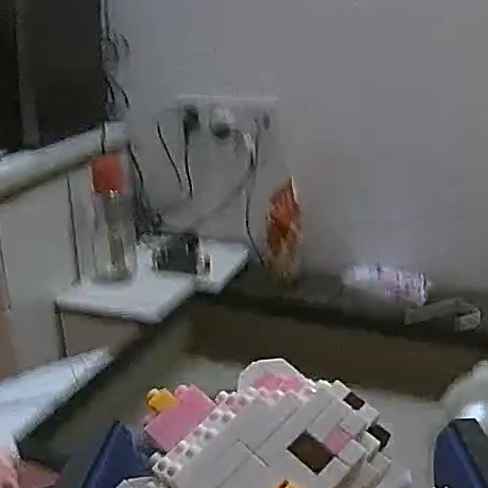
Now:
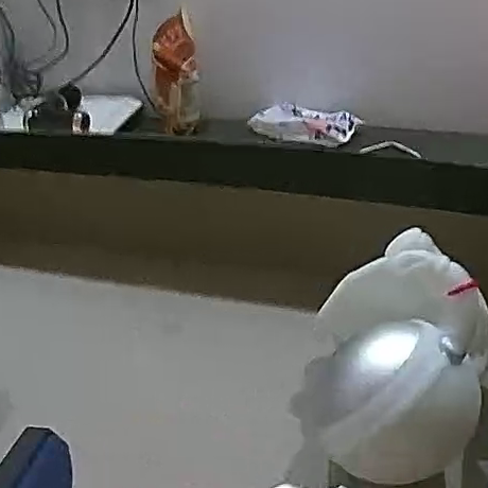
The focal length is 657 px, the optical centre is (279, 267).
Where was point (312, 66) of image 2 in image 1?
[395, 233]
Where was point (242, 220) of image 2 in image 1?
[399, 355]
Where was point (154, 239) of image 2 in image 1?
[350, 361]
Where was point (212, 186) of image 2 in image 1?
[385, 336]
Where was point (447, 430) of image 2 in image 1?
out of view
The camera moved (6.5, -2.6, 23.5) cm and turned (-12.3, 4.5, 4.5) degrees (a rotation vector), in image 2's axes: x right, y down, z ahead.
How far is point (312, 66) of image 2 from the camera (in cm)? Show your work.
Match in image 1: (395, 233)
Lens distortion: too large to triangulate
Estimated depth: about 114.4 cm
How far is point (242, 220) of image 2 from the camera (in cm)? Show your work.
Match in image 1: (399, 355)
Lens distortion: small
Without the rotation = (399, 355) rotated by (12.3, -4.5, -4.5) degrees = (347, 206)
Disparity in x = 347 - 242 = 105 px
Pixels from centre = 347 - 279 = 68 px
Depth = (focal length * move right - pixels from centre * move ahead) / disparity = (657 * 6.5 - 68 * 23.5) / 105 = (4270.5 - 1598) / 105 = 2672.5 / 105 = 25.5 cm
